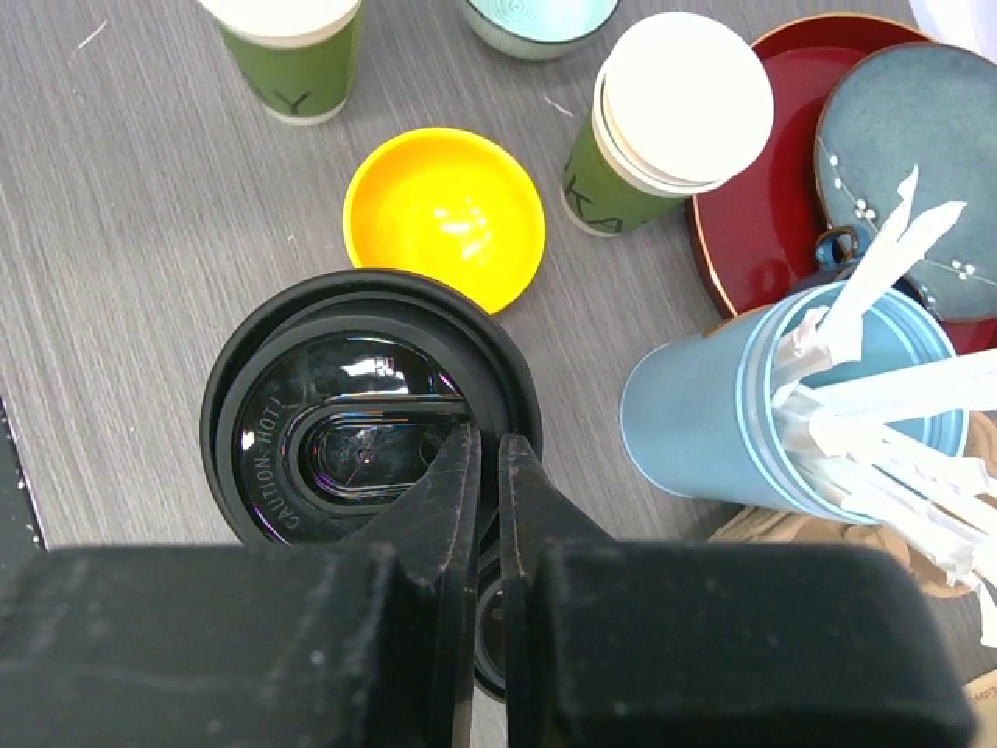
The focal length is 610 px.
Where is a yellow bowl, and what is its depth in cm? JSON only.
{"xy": [444, 209], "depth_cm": 37.2}
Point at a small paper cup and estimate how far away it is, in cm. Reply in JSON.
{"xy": [296, 47], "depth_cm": 29.7}
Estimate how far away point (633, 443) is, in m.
0.39
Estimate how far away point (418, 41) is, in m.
0.41
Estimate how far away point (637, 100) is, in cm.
29.3
